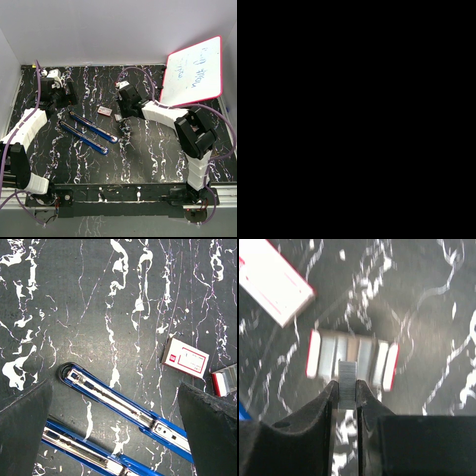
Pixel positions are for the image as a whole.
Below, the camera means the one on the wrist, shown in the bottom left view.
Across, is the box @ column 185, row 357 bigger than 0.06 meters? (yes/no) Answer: no
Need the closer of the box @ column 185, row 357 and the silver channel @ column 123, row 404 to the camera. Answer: The silver channel is closer.
